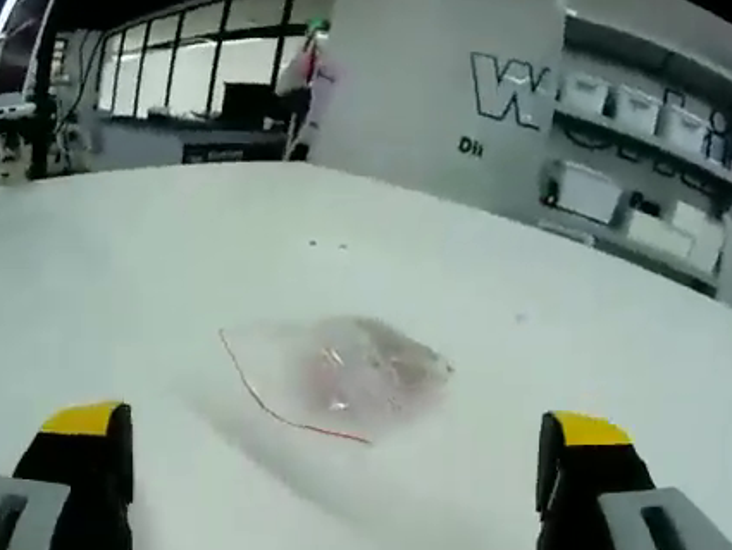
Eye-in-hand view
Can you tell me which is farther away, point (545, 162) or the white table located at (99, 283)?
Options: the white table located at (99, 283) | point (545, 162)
point (545, 162)
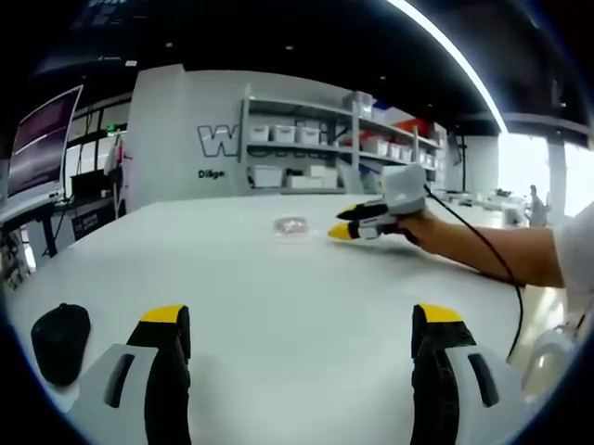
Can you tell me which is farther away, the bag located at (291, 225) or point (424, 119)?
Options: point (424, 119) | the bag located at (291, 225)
point (424, 119)
